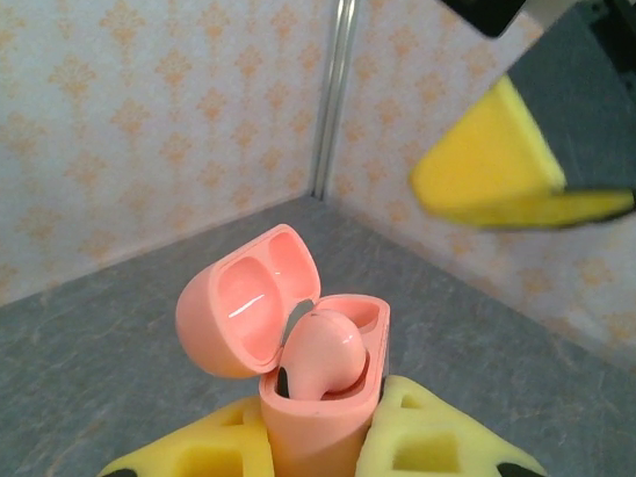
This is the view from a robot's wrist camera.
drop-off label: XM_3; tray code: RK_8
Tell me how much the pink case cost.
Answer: I can't tell the price of the pink case from the photo.
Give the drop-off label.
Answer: The drop-off label is XM_3.
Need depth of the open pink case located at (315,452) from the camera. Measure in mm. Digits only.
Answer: 72
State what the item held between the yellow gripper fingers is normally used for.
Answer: Storing and charging wireless earbuds.
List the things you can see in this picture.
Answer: I can see an open pink earbud case with an earbud in it, yellow gripper fingers, another yellow and black part at the upper right, a dark grey surface and patterned walls.
